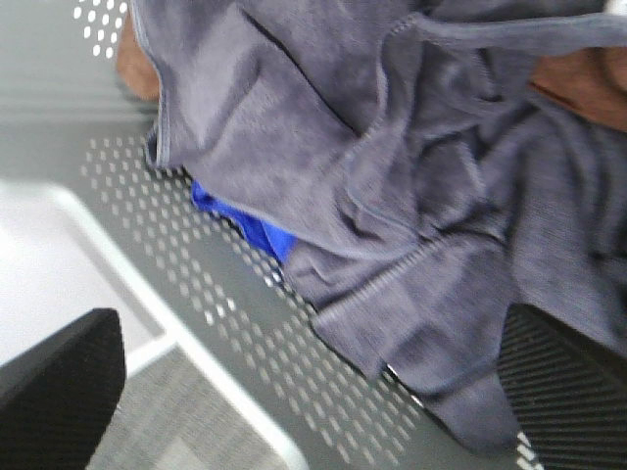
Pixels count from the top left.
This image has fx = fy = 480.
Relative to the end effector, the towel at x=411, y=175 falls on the right.
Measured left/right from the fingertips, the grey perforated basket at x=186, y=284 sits 2.7 inches left.
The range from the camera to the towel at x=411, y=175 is 11.6 inches.
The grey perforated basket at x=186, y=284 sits 10.6 inches from the camera.
